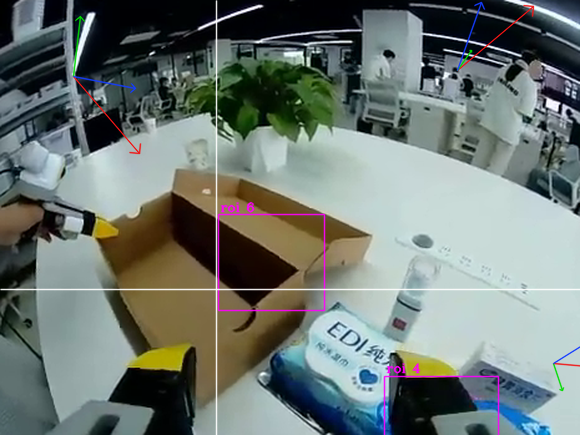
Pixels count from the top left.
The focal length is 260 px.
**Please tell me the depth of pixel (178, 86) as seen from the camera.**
497 cm

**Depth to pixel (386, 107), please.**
287 cm

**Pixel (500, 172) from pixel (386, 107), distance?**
155 cm

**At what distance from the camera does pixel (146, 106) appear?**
470 cm

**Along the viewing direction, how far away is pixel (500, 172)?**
203 cm

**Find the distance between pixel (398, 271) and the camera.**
37 cm

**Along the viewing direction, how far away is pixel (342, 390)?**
17 cm

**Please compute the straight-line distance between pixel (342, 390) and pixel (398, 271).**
24 cm

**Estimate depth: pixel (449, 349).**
24 cm

